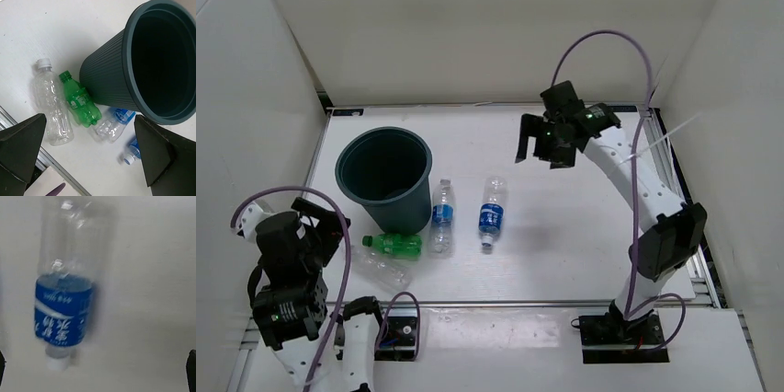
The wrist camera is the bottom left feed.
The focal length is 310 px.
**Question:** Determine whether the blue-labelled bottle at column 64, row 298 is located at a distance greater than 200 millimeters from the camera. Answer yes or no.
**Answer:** yes

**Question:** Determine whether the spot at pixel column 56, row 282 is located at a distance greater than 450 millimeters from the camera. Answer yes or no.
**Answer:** no

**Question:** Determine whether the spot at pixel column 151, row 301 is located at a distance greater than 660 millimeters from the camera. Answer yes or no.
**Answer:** no

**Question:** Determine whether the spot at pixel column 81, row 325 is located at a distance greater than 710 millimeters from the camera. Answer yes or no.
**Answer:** no

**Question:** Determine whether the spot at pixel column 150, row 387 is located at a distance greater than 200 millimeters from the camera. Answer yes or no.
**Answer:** yes

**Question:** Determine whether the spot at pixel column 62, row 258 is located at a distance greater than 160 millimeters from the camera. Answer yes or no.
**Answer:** yes

